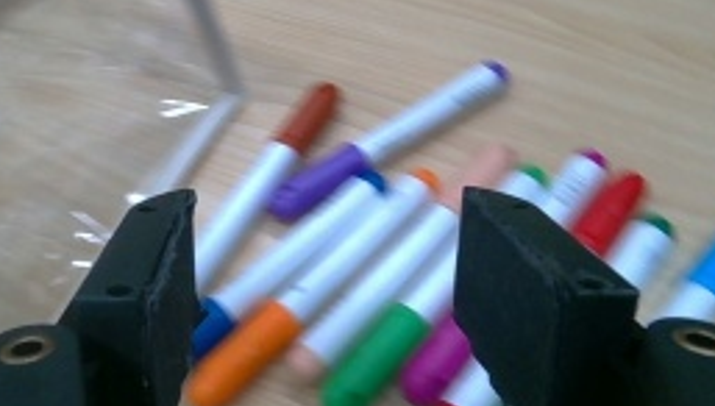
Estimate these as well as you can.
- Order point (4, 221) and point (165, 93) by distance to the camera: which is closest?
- Point (4, 221).
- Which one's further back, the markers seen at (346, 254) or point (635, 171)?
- Point (635, 171).
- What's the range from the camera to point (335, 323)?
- 223mm.
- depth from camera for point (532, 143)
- 291mm.
